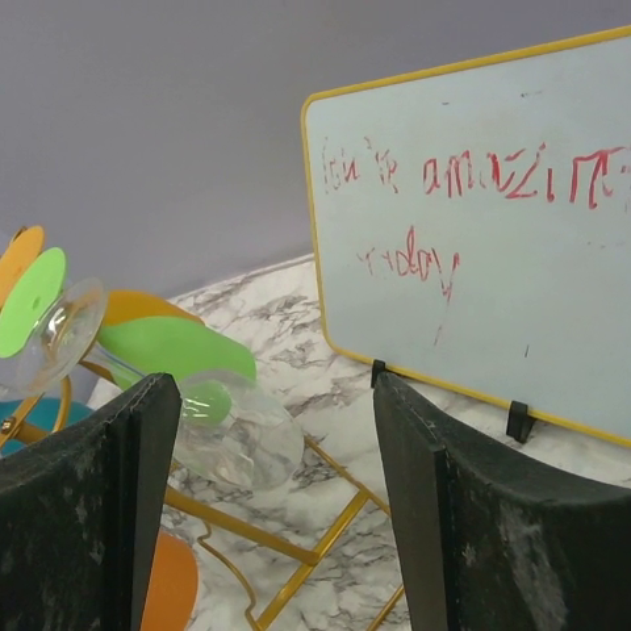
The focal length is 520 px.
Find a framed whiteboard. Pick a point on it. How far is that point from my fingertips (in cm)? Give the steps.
Where the fingertips would meet: at (272, 387), depth ~ 14.9 cm
Framed whiteboard: at (506, 203), depth ~ 39.1 cm
Ahead = object depth - fingertip depth = 39.1 - 14.9 = 24.2 cm
Right of the fingertips ~ 16.9 cm
Down from the fingertips ~ -10.8 cm
Distance = sqrt(ahead**2 + right**2 + down**2) = sqrt(24.2**2 + 16.9**2 + (-10.8)**2) = 31.4 cm
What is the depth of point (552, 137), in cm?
35.1
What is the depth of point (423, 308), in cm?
48.2
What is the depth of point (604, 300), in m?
0.357
